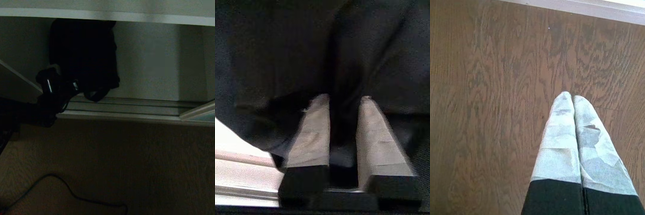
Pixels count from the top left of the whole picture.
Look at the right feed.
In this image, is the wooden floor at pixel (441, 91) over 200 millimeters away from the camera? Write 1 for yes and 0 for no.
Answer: 1
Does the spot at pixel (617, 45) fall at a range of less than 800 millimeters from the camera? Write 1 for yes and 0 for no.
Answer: 1
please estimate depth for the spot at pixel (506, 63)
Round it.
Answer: Estimated at 58 centimeters.
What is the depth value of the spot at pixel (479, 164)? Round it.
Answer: It's about 57 centimeters away.
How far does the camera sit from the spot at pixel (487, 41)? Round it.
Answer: 58 centimeters, roughly.
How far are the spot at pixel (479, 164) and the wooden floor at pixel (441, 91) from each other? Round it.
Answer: roughly 20 centimeters
